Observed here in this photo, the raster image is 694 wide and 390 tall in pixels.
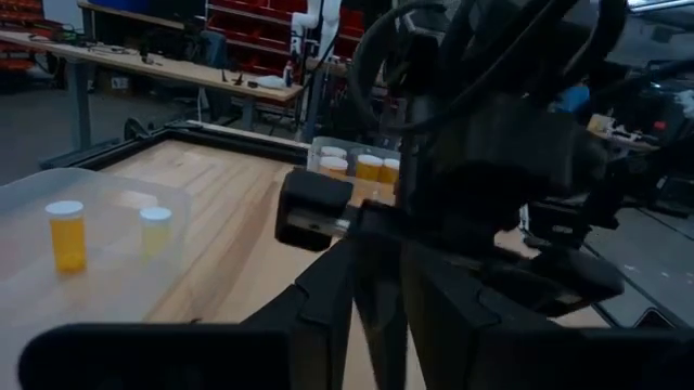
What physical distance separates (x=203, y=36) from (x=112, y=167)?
7.810 feet

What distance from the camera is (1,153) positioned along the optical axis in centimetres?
213.6

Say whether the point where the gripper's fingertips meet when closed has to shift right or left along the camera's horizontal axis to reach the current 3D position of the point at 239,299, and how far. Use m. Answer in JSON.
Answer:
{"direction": "left", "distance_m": 0.122}

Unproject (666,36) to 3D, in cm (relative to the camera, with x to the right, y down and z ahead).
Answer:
(375.5, -191.9, 412.6)

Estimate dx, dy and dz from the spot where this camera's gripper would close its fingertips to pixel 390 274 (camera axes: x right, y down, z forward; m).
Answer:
(0.011, 0.019, 0.067)

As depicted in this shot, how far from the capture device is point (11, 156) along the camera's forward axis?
212.7 cm

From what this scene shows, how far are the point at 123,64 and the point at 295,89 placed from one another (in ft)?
3.055

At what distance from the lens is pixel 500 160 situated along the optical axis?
0.153 metres

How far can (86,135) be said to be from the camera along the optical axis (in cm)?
226.3

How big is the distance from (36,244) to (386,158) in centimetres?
50.9

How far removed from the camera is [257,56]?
3.178m

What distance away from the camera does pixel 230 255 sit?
1.361 feet

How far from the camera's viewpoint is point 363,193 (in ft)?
1.929

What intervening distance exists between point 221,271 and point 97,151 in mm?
334

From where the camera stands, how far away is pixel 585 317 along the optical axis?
0.431m

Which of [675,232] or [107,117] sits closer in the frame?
[107,117]

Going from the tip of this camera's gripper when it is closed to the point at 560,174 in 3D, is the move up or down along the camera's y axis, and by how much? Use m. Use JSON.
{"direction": "up", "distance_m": 0.029}

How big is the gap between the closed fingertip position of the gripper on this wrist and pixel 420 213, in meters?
0.087

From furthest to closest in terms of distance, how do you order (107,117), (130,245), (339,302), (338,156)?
(107,117) → (338,156) → (130,245) → (339,302)

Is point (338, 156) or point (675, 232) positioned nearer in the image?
point (338, 156)

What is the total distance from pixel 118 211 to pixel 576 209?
0.827 meters

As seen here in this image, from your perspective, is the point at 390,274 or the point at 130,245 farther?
the point at 130,245

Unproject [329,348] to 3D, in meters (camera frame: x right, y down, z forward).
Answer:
(-0.004, 0.027, 0.062)

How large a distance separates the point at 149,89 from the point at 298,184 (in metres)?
4.066

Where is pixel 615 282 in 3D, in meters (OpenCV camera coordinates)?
(0.145, 0.046, 0.190)

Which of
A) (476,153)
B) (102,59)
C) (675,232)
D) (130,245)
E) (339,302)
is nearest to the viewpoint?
(339,302)

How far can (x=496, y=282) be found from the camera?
186mm
